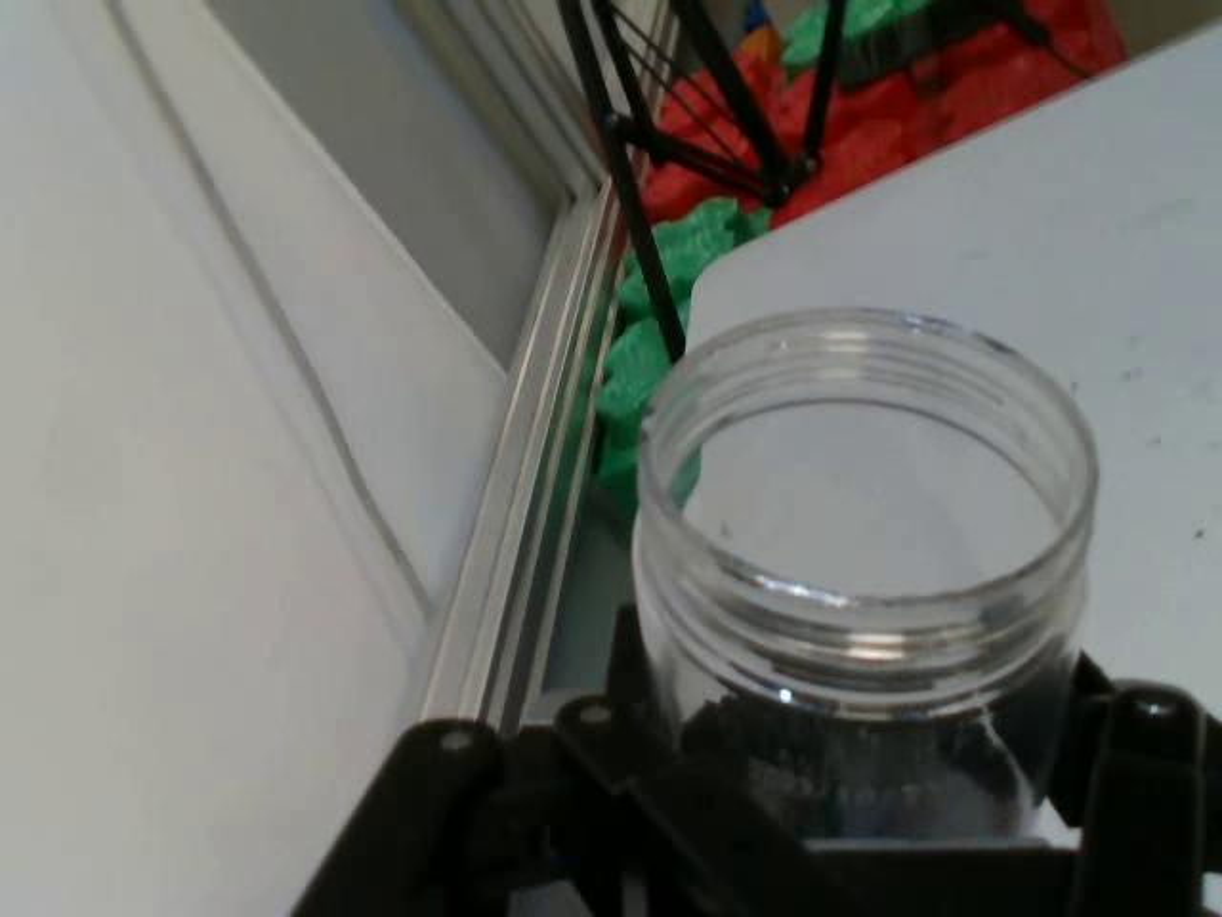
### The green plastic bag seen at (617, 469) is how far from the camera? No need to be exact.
89 cm

